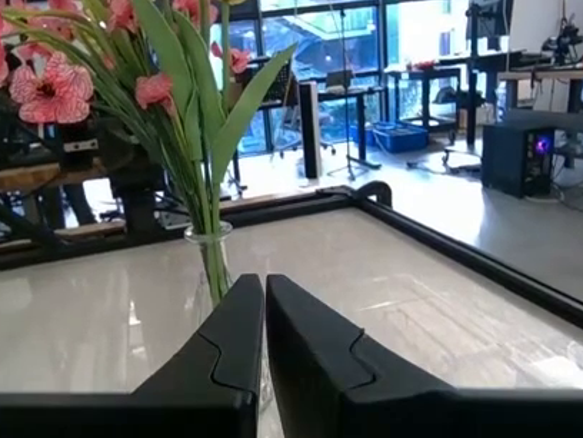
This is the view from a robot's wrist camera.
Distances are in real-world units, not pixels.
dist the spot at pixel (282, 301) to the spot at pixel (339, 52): 4.89 metres
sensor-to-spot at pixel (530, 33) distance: 4.11 metres
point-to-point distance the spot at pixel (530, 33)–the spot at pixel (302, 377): 4.74 metres
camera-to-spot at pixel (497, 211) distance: 3.30 metres
